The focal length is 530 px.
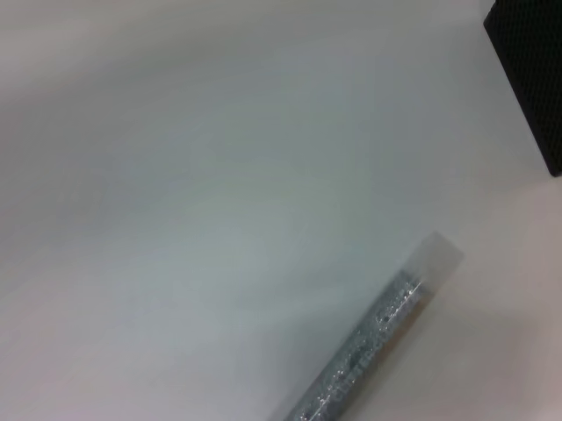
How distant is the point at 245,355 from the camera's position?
0.194 metres

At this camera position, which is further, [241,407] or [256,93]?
[256,93]

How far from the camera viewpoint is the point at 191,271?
0.201 metres

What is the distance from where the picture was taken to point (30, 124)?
216 mm

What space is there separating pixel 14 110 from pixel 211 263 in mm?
103

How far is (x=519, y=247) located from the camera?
20.1cm

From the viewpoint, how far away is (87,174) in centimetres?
21.1

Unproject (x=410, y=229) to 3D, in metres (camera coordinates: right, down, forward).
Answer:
(0.047, 0.007, 0.203)

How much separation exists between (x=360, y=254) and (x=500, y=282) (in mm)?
52

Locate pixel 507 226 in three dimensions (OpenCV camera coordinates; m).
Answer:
(0.083, 0.006, 0.203)

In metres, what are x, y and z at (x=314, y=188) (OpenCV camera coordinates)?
(0.011, -0.009, 0.208)

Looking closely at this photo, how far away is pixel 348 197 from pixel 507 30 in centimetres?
8.8

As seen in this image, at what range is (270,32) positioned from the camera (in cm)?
22.3

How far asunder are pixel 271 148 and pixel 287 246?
0.040 metres

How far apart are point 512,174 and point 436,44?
6.2cm

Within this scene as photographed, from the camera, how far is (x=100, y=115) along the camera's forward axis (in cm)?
21.6

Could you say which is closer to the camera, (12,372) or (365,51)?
(12,372)

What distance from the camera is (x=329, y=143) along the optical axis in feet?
0.695

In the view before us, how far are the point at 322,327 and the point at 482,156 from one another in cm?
9.1

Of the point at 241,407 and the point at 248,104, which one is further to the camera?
the point at 248,104

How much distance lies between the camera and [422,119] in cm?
21.3
